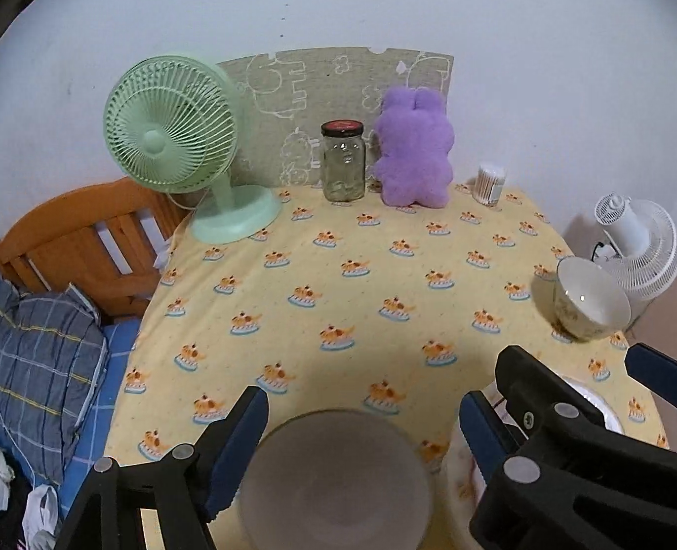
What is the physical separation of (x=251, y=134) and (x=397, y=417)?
0.54m

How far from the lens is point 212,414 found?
0.898 feet

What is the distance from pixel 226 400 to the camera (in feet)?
0.94

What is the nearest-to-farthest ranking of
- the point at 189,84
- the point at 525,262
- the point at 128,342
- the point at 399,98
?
the point at 189,84 → the point at 525,262 → the point at 399,98 → the point at 128,342

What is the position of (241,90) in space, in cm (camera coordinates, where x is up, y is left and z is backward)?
(34.4, 18.3, -46.7)

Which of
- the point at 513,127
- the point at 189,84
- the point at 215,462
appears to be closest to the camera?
the point at 215,462

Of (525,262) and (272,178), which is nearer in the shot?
(525,262)

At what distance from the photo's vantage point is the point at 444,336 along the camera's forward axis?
0.33 metres

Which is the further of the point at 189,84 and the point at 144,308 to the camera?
the point at 144,308

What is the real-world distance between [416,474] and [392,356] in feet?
0.54

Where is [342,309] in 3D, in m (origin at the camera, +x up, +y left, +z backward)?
(-0.042, -0.005, -0.366)

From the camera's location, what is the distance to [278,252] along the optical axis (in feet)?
1.48

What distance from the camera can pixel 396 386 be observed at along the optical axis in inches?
11.39

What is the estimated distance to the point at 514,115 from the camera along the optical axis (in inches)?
19.39

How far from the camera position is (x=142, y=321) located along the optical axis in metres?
0.37

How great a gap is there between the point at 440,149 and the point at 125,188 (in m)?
0.64

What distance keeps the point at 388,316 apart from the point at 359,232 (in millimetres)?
170

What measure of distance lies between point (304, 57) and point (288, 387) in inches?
20.45

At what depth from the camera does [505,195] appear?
572mm

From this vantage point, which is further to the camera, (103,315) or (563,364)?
(103,315)

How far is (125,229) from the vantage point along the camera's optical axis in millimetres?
609

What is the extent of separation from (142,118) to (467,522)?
1.729 feet

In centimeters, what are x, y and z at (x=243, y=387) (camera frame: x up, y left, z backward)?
(-11.7, 10.3, -29.6)
